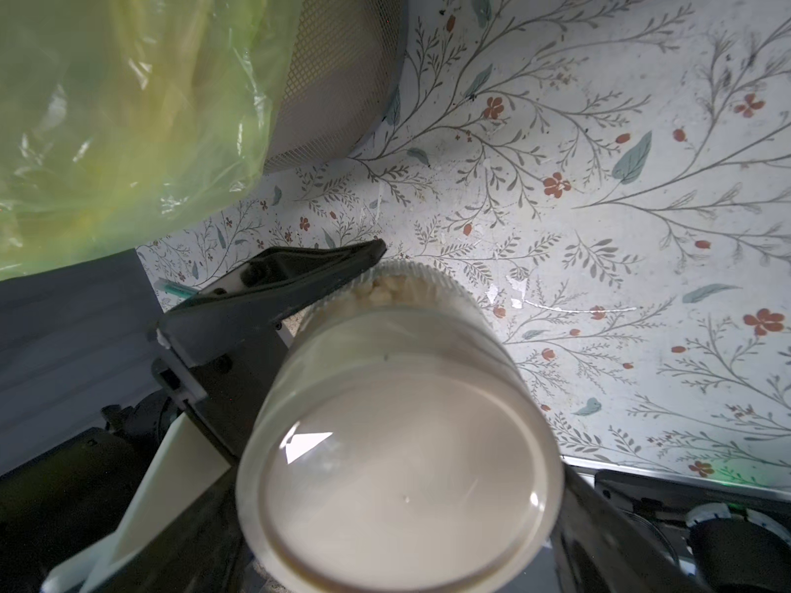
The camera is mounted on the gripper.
- How far is the fingertip position from the lid at (407, 487), in cm? Tell me briefly.
- roughly 1.4 centimetres
